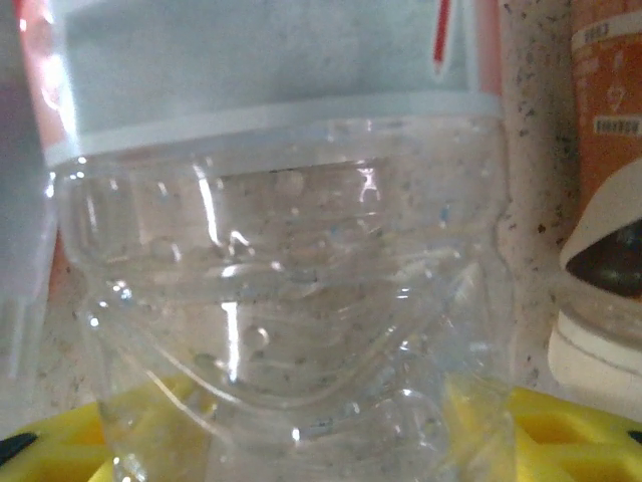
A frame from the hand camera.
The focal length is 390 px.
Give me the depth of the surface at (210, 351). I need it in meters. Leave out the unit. 0.105
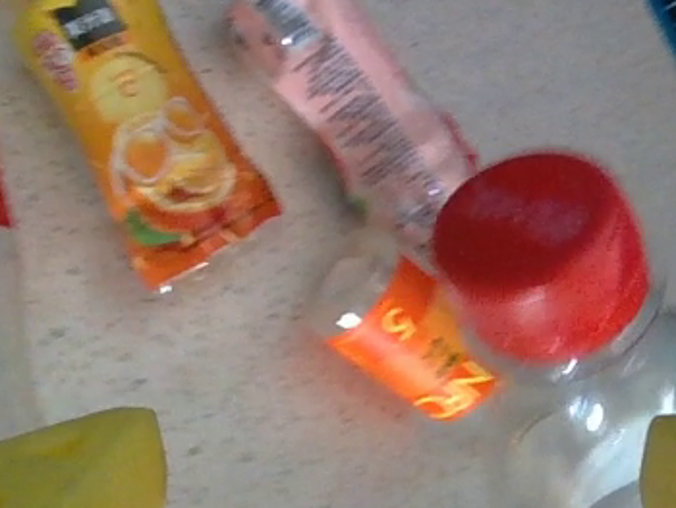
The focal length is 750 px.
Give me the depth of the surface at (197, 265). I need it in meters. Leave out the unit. 0.297
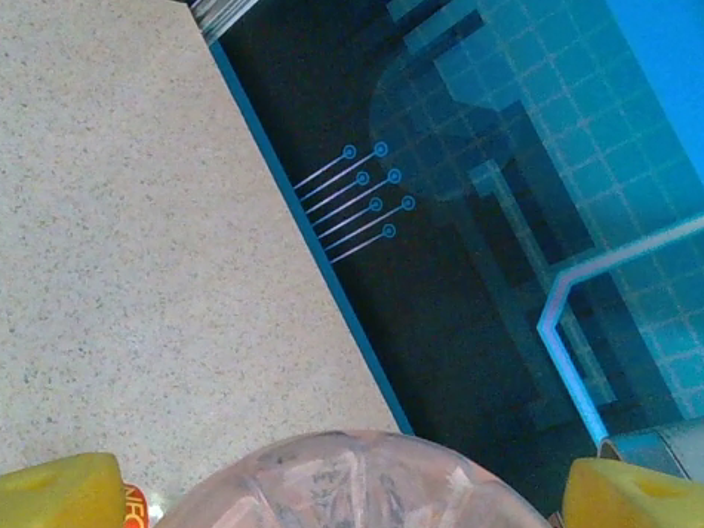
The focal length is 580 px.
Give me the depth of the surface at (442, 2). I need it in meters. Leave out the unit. 0.635
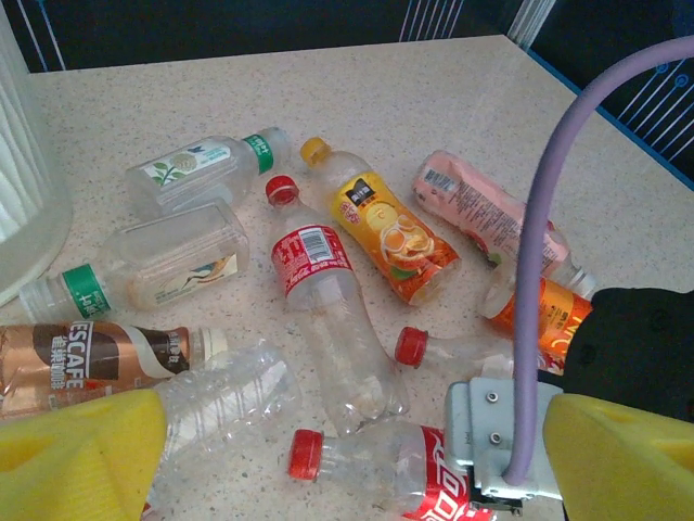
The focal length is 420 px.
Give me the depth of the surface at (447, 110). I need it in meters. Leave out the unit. 0.619
